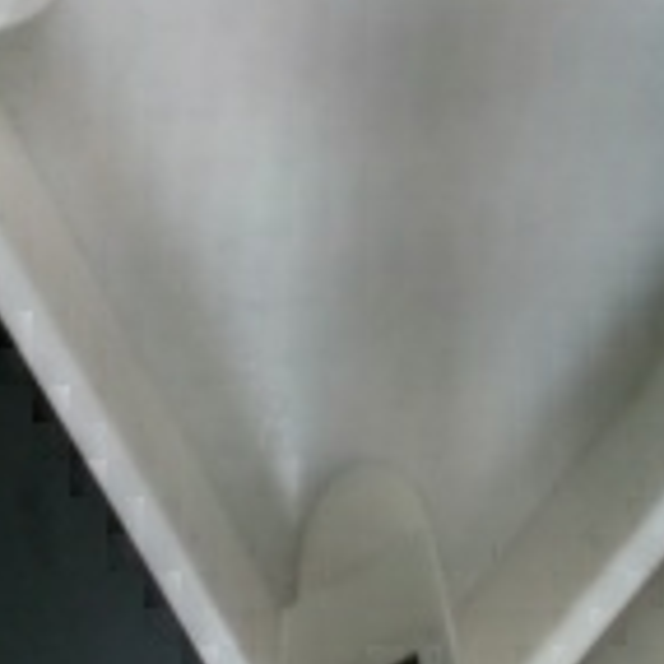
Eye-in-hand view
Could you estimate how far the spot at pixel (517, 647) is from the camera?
around 6.1 inches

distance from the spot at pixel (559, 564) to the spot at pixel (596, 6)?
around 2.6 inches

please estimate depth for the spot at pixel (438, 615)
around 5.0 inches

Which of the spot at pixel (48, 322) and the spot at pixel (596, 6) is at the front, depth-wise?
the spot at pixel (48, 322)

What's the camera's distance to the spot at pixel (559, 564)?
around 6.2 inches

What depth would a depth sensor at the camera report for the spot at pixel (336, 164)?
around 6.2 inches

